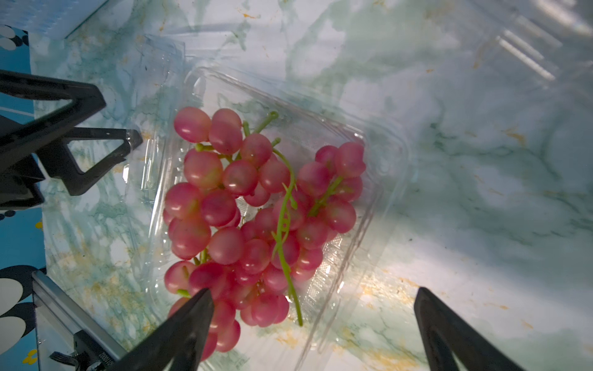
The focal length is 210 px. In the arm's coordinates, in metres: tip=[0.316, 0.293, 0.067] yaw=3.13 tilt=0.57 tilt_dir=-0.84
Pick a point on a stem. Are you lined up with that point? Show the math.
Stem: pixel (320, 202)
Spot straight below the gripper: (340, 254)
Error right in the image ≈ -0.004 m
Error up in the image ≈ 0.038 m
Image right, in the arm's axes = (cos(yaw), sin(yaw)) = (cos(3.13), sin(3.13)) = (-1.000, 0.012)
Image up, in the arm's axes = (-sin(yaw), cos(yaw)) = (-0.012, -1.000)
Move = error right × image right + error up × image up = -0.004 × (-1.000, 0.012) + 0.038 × (-0.012, -1.000) = (0.004, -0.038) m
New position = tip + move = (0.316, 0.293) + (0.004, -0.038) = (0.320, 0.255) m
Distance to move = √(0.004² + (-0.038)²) = 0.038 m
Lined up (within 0.02 m)? 0.038 ≥ 0.02, so no
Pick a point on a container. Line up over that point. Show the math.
Container: pixel (281, 347)
Spot straight below the gripper: (340, 254)
Error right in the image ≈ -0.049 m
Error up in the image ≈ -0.084 m
Image right, in the arm's axes = (cos(yaw), sin(yaw)) = (cos(3.13), sin(3.13)) = (-1.000, 0.012)
Image up, in the arm's axes = (-sin(yaw), cos(yaw)) = (-0.012, -1.000)
Move = error right × image right + error up × image up = -0.049 × (-1.000, 0.012) + (-0.084) × (-0.012, -1.000) = (0.050, 0.083) m
New position = tip + move = (0.316, 0.293) + (0.050, 0.083) = (0.366, 0.376) m
Distance to move = √(0.050² + 0.083²) = 0.097 m
Lined up before the move (within 0.02 m)? 0.097 ≥ 0.02, so no
